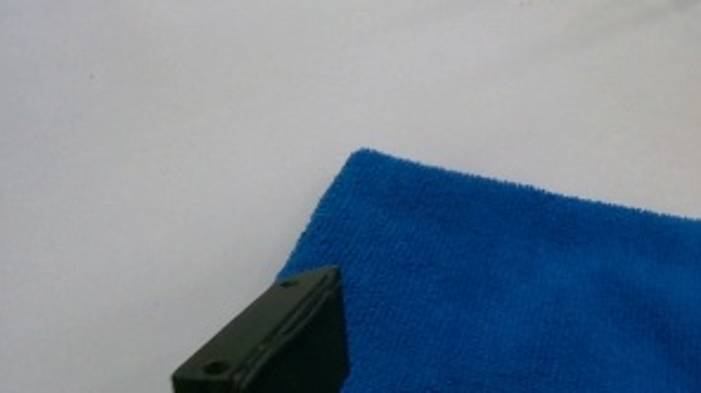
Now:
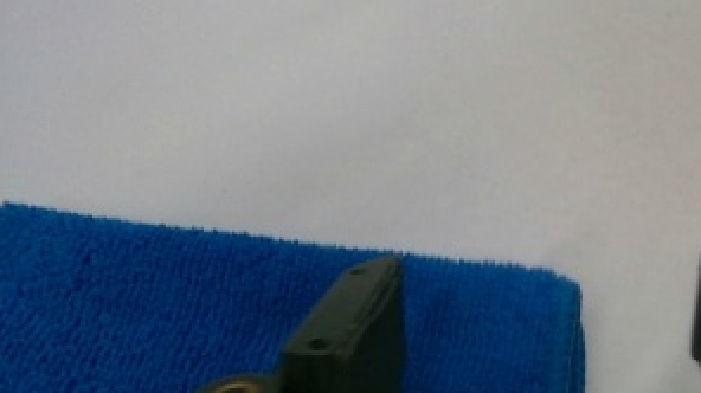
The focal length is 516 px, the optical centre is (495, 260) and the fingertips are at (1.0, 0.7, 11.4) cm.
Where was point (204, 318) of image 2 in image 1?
[502, 237]
